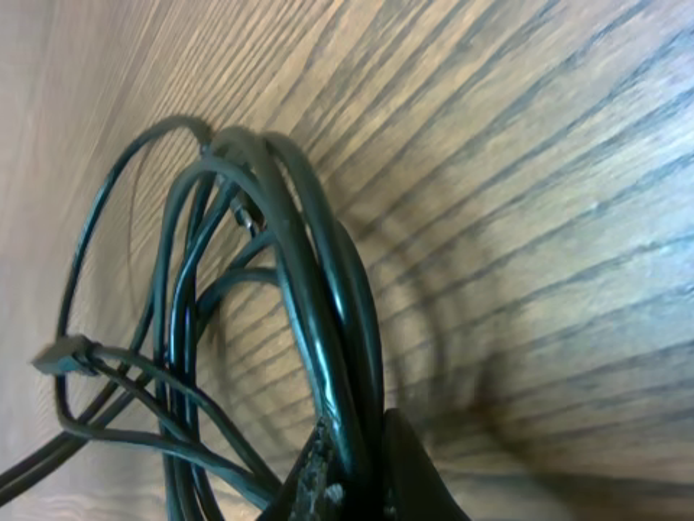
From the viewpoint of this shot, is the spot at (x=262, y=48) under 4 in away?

no

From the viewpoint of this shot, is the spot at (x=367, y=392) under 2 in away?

no

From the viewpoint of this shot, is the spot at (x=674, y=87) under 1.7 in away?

no

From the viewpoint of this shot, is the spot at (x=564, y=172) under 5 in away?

yes

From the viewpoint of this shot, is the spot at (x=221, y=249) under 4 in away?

no

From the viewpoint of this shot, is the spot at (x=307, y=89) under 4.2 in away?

no

